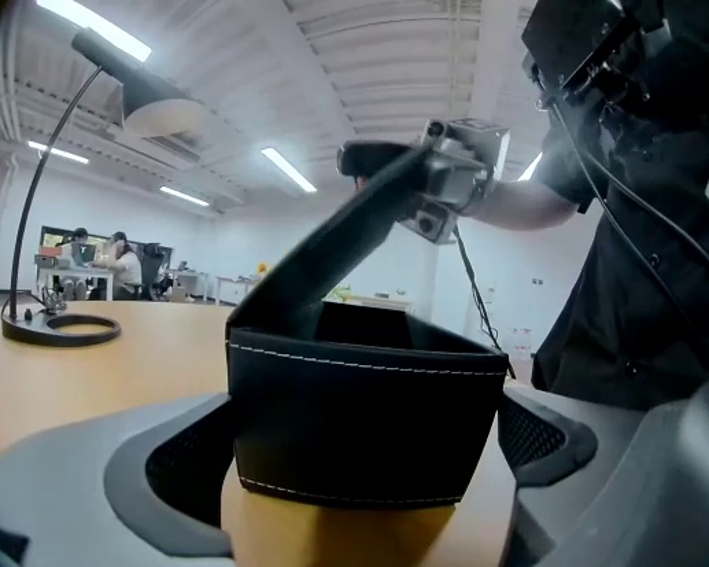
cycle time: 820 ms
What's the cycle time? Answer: The cycle time is 820 ms.
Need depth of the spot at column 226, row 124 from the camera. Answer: 2.4 m
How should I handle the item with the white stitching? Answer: Grip it gently by its sides so the stitched covering doesn't get scuffed or crushed.
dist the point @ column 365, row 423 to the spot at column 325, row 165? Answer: 4.2 m
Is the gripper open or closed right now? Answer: The gripper is open, with its jaws spread apart on either side.
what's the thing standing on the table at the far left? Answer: a black desk lamp
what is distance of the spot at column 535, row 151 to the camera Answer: 2.0 m
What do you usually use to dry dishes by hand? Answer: a dish towel
